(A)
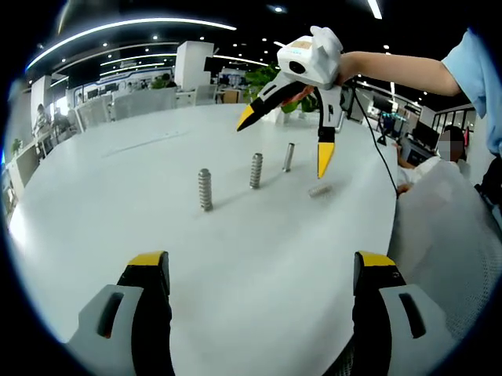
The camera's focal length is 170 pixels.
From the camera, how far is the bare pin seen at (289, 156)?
315 mm.

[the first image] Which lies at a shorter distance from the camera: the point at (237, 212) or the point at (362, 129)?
The point at (237, 212).

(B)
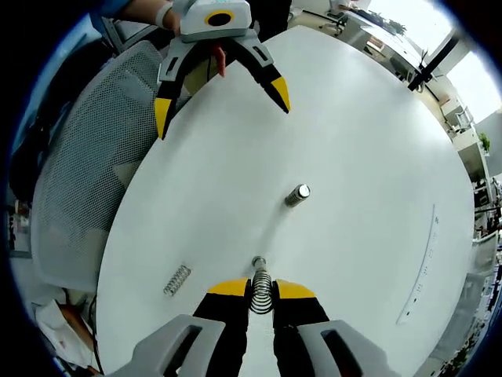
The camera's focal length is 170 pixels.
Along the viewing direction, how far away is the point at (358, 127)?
250 mm.

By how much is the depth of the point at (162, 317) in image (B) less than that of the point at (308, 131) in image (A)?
504 mm.

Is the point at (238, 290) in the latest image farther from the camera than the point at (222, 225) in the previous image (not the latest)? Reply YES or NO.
NO.

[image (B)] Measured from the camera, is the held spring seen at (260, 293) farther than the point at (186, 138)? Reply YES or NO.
NO.

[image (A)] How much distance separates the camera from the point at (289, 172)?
332 mm.

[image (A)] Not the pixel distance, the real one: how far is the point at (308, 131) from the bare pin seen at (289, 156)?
437 mm.

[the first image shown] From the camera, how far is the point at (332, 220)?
225 mm.

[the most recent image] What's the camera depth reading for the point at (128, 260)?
188 mm.

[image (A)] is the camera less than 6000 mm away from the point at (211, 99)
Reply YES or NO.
YES.

